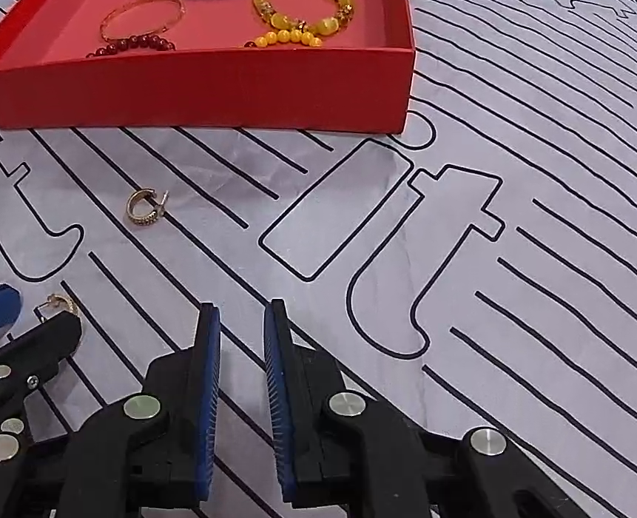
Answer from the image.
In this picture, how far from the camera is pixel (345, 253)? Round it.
19 cm

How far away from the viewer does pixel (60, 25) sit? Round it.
26 cm

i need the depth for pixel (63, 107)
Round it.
20 cm

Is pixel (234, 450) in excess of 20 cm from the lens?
no

